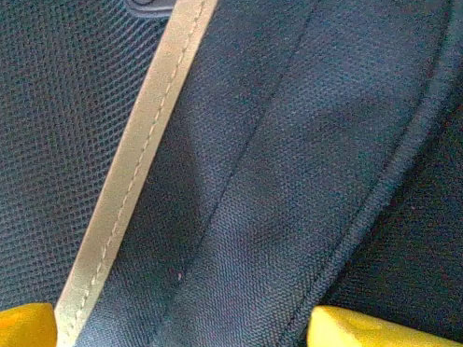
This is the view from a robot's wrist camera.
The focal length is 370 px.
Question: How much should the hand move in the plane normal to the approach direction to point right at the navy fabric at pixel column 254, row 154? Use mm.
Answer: Right: 18 millimetres, up: 39 millimetres.

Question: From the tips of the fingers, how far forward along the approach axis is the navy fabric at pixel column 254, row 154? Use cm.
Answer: 1.7 centimetres.

